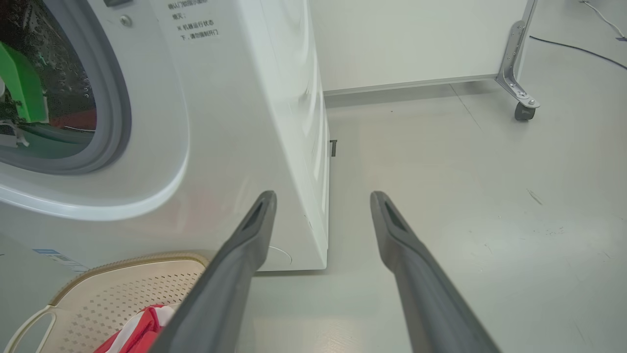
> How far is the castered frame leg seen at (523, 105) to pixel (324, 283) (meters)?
0.741 meters
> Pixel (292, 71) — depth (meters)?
0.311 meters
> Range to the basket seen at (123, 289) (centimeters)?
42.2 centimeters
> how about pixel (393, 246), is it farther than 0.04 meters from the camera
yes
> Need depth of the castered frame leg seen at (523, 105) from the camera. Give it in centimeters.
66.4 centimeters
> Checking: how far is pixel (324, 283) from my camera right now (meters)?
0.469 meters
